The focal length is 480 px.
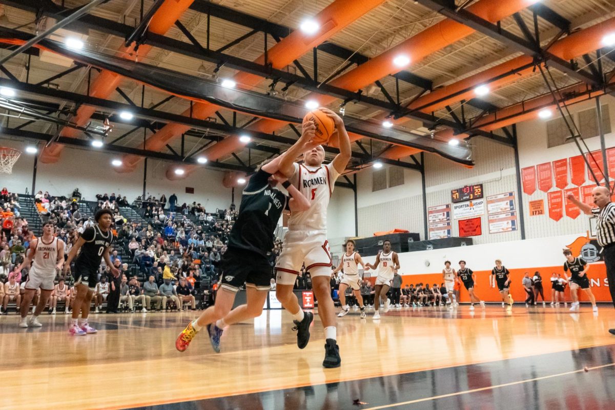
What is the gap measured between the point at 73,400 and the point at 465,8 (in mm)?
12317

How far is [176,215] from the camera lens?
2812 centimetres

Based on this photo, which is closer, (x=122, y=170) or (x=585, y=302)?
(x=585, y=302)

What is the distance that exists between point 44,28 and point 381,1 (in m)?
7.77

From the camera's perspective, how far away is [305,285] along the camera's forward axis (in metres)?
21.8

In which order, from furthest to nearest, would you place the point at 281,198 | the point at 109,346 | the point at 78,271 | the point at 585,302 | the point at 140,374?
the point at 585,302
the point at 78,271
the point at 109,346
the point at 281,198
the point at 140,374

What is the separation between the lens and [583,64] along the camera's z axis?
17281 mm

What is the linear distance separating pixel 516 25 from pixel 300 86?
7217 millimetres

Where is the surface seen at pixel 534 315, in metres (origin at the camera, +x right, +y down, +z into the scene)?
(5.32, 2.59, 11.12)

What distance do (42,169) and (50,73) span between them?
365 inches

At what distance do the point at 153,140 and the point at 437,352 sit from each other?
840 inches

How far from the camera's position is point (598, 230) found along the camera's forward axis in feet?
19.1

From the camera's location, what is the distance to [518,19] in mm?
13352

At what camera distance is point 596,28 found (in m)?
13.5

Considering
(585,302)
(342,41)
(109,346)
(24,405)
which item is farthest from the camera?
(585,302)

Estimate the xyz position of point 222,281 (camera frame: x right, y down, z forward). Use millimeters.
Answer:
(-709, 640, 3973)

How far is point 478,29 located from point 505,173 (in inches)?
540

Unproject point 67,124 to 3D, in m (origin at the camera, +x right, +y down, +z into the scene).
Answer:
(-8.38, -2.82, 16.62)

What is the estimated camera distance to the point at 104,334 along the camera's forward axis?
7.07 meters

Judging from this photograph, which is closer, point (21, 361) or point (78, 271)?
point (21, 361)

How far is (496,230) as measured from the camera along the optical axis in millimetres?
24359

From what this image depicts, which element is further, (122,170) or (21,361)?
(122,170)

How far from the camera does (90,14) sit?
12.6 metres
